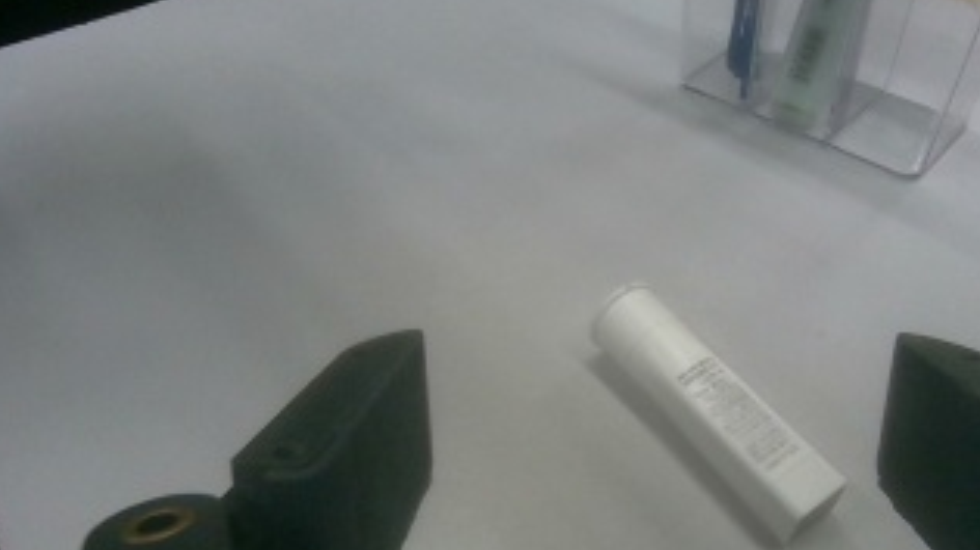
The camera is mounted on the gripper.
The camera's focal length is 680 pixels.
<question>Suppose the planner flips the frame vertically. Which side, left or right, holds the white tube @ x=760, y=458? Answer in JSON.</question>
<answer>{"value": "right"}</answer>
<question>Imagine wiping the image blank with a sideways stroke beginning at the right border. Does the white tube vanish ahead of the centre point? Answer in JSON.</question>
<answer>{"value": "yes"}</answer>
